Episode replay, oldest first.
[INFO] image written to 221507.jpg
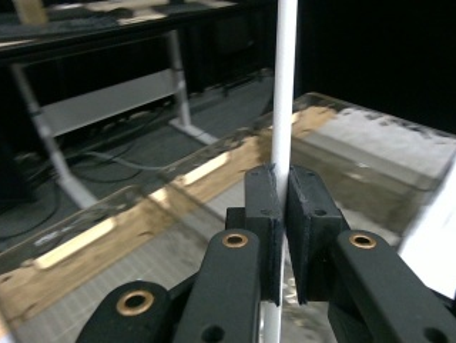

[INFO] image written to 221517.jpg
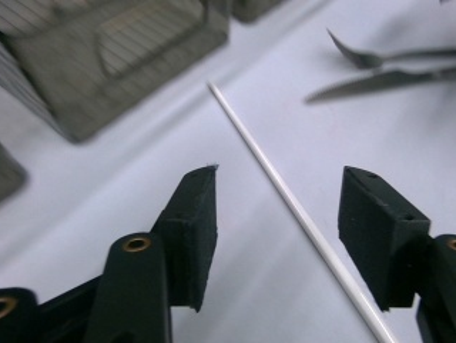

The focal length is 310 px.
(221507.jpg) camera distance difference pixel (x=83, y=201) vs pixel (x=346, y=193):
111.6 cm
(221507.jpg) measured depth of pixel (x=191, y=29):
221.5 cm
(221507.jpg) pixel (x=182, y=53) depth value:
226.2 cm
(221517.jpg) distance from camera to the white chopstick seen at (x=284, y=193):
18.9 cm
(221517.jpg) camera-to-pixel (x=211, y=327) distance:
15.0 cm
